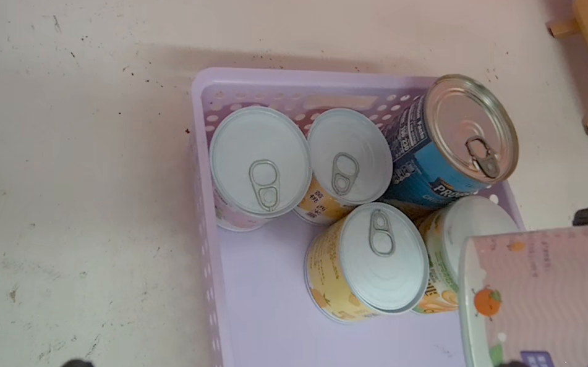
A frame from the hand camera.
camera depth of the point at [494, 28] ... 22.0 in
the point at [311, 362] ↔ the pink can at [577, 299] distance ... 8.4 in
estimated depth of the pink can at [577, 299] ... 5.7 in
